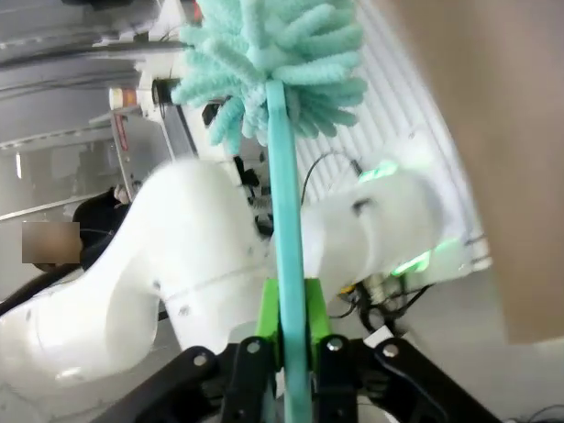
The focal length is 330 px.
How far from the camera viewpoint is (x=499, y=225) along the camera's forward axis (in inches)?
10.83

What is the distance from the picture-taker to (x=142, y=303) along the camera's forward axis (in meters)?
0.291

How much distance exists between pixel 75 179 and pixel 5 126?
3.235 feet

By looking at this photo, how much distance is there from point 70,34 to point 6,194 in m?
1.905

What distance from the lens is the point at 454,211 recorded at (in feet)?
1.458

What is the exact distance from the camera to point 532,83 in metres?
0.217

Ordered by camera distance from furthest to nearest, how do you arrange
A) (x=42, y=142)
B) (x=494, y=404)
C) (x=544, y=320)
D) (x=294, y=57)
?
(x=42, y=142), (x=494, y=404), (x=544, y=320), (x=294, y=57)

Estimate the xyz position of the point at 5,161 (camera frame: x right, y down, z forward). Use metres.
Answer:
(-2.679, -0.507, 2.366)

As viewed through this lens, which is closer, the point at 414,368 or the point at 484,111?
the point at 414,368

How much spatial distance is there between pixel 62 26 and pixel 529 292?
169.17 inches

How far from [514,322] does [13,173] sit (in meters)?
3.594

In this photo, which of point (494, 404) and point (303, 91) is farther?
point (494, 404)

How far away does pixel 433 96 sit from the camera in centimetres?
30.6

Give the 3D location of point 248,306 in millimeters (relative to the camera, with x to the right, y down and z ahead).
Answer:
(-29, 83, 277)

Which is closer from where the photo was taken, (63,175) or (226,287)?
(226,287)

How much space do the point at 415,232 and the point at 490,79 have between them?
9.38 inches

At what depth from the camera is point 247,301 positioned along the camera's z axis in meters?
0.277

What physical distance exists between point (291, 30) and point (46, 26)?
4156mm

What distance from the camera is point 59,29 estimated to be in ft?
8.898

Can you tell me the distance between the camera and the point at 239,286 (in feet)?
0.908

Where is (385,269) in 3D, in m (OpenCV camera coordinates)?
(0.141, 0.078, 0.429)

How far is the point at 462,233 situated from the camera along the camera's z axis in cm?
44.0

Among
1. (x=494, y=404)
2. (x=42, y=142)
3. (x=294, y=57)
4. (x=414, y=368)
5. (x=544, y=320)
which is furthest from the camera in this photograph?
(x=42, y=142)
